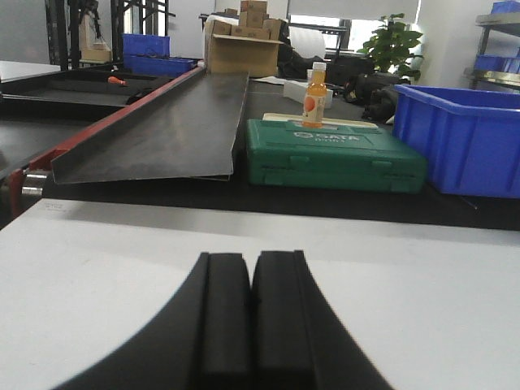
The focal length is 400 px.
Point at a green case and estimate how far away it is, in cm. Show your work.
Location: (333, 161)
Opposite edges: (247, 151), (426, 164)
Span in the image = sqrt((426 - 247)^2 + (164 - 151)^2) = 179 px
Actual span ≈ 33.9 cm
Depth = focal length * actual span / span in the image = 400 * 33.9 / 179 = 75.8 cm
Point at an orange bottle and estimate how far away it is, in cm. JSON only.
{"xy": [316, 96], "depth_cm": 118.2}
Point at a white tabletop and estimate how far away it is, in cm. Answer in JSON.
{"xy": [106, 268], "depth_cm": 52.8}
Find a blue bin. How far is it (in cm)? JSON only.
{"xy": [462, 138], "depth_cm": 74.8}
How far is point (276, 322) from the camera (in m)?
0.09
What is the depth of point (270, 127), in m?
0.90
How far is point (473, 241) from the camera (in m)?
0.69
